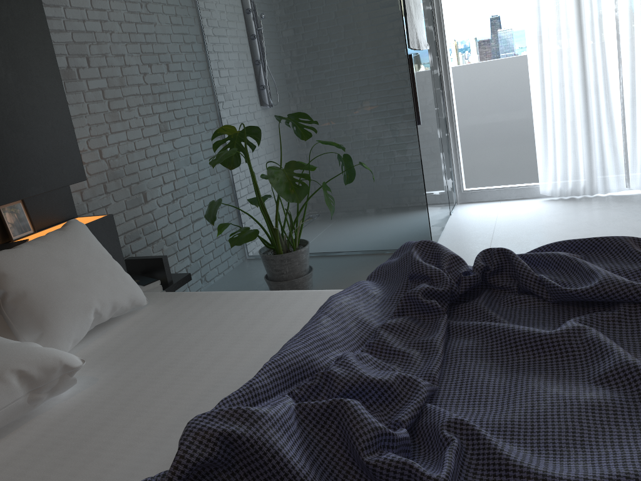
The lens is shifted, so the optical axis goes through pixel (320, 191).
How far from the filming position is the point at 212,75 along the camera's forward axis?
389 centimetres

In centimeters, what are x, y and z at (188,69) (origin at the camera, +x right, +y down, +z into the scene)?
(-88, -81, 366)

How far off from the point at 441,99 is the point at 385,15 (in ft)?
4.01

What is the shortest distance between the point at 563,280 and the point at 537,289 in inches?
2.8

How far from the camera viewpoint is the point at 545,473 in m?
0.87

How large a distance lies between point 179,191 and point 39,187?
1.21 metres

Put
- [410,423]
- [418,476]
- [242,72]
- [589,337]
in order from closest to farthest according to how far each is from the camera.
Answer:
[418,476], [410,423], [589,337], [242,72]

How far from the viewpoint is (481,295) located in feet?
5.02

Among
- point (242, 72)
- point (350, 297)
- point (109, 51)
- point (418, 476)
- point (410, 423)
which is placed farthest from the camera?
point (242, 72)

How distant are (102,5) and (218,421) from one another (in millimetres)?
2681

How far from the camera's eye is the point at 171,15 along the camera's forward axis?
11.6 ft

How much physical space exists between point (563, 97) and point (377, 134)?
1.59 metres

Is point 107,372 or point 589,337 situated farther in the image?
point 107,372

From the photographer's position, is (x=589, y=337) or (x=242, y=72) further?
(x=242, y=72)

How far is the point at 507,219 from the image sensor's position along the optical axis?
4037 mm

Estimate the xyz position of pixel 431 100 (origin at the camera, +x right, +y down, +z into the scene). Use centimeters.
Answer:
(81, -66, 402)

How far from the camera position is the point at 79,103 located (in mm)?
2767

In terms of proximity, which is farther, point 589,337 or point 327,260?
point 327,260

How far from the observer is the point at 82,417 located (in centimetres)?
146

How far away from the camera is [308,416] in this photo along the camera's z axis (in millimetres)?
1023

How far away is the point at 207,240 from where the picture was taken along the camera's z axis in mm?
3702

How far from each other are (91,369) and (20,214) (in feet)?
2.97

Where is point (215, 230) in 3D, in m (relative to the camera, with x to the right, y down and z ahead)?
(-0.72, 0.27, 3.80)
